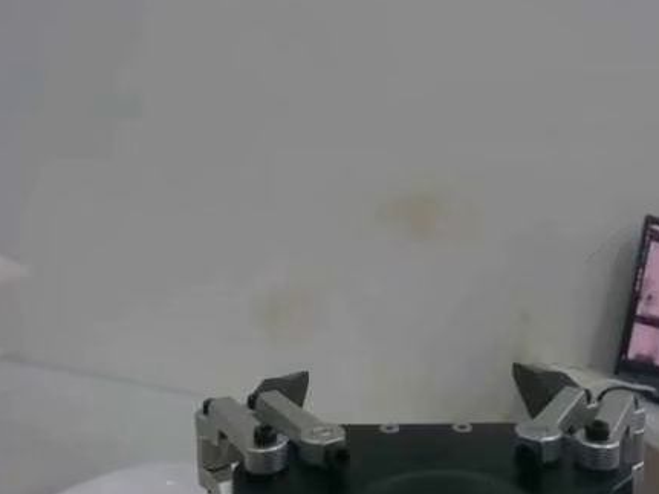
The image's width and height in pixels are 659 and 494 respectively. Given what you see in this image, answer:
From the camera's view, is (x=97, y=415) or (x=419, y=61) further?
(x=419, y=61)

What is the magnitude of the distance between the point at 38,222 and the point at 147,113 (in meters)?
0.196

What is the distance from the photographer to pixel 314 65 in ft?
2.286

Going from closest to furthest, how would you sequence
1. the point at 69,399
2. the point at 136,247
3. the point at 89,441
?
1. the point at 89,441
2. the point at 69,399
3. the point at 136,247

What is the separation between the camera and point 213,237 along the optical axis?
2.328ft

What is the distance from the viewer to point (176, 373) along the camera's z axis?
70.2 centimetres

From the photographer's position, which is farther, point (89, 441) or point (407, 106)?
point (407, 106)

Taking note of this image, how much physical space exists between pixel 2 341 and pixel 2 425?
0.189 m

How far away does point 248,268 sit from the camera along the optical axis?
706mm

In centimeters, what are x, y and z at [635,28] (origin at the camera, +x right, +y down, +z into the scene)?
(47.2, -33.9, 73.1)

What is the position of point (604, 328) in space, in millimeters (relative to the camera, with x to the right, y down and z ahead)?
(447, 131, 767)

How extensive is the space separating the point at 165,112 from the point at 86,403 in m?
0.374

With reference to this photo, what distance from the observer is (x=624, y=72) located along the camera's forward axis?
2.410ft

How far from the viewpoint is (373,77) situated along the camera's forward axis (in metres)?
0.703

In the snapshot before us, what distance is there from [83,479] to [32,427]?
109 millimetres

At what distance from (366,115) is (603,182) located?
38.7 centimetres

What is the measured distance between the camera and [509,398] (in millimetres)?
758

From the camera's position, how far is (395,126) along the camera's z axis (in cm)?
70.9

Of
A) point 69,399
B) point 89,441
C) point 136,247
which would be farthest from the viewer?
point 136,247

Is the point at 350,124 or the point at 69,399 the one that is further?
the point at 350,124

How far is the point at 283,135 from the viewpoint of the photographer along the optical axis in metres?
0.700

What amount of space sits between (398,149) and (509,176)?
0.575ft

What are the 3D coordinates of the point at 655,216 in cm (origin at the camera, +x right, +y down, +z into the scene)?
(50.6, -4.9, 72.7)
